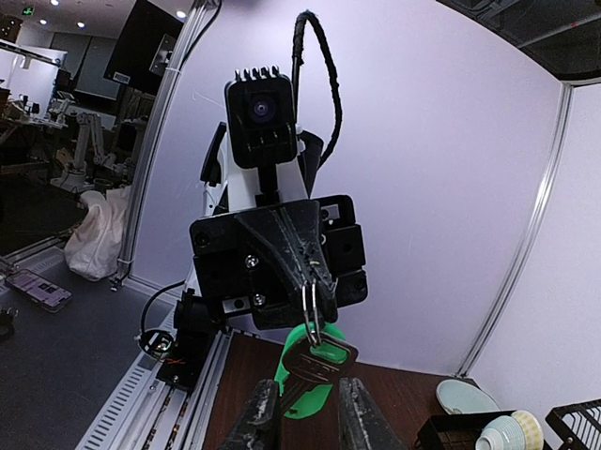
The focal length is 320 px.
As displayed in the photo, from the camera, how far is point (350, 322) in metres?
0.785

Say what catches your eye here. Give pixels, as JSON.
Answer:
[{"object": "small silvery wire ring", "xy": [310, 301]}]

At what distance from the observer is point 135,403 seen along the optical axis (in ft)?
1.268

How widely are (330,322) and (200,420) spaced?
1.469ft

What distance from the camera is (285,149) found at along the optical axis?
169 mm

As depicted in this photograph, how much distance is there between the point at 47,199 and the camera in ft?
8.375

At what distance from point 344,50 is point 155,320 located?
0.733 metres

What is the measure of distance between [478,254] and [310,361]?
2.691 ft

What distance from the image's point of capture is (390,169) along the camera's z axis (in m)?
0.711

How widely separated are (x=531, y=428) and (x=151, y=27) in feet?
4.063

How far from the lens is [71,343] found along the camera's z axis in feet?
1.416

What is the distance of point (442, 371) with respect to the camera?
845 millimetres

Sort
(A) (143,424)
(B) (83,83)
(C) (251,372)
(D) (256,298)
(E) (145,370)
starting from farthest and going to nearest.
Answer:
(B) (83,83), (C) (251,372), (E) (145,370), (A) (143,424), (D) (256,298)

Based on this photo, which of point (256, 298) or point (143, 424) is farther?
point (143, 424)

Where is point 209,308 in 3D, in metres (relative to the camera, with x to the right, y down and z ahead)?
(-0.057, 0.052, 0.181)

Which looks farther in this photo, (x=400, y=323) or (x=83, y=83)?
(x=83, y=83)

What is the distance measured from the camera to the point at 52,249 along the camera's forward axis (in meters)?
0.671

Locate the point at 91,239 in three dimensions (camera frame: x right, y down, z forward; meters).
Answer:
(-0.490, 0.040, 0.621)
